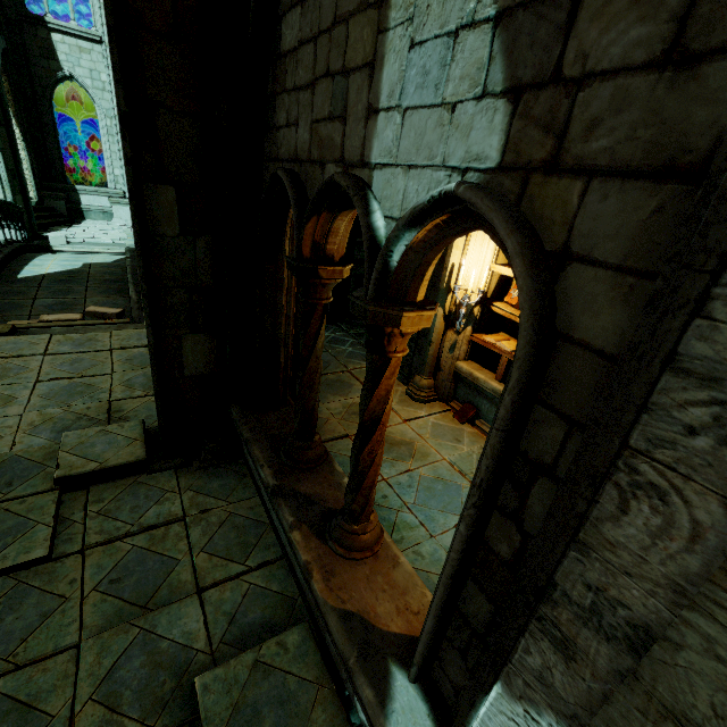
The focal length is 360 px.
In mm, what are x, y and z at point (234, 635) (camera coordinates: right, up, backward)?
(-966, -2039, -2725)

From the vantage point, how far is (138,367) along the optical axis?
599 centimetres

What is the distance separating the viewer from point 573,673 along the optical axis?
3.71 ft

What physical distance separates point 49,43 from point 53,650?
73.7ft

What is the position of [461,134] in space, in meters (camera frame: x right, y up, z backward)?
(0.38, 0.88, -1.40)

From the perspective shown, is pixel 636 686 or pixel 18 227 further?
pixel 18 227

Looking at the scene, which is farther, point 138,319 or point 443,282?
point 138,319

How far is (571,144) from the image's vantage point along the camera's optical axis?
106cm

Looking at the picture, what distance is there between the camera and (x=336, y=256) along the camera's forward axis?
2.65 m

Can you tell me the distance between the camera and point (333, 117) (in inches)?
85.8

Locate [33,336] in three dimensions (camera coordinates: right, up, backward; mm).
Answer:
(-5784, 468, -6371)

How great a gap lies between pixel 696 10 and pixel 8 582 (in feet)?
15.7

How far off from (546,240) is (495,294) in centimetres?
477

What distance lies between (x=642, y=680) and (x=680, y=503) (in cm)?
53

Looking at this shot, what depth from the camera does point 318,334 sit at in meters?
2.86

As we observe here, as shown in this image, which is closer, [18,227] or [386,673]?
[386,673]

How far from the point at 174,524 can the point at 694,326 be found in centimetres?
406

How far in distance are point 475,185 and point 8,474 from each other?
4.94 m

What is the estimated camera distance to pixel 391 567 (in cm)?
254

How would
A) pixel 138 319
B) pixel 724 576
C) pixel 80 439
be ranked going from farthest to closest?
pixel 138 319 → pixel 80 439 → pixel 724 576

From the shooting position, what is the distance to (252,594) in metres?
3.01

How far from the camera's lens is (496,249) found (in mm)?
5215

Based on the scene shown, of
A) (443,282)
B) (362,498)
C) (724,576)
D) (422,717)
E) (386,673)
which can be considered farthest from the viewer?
(443,282)
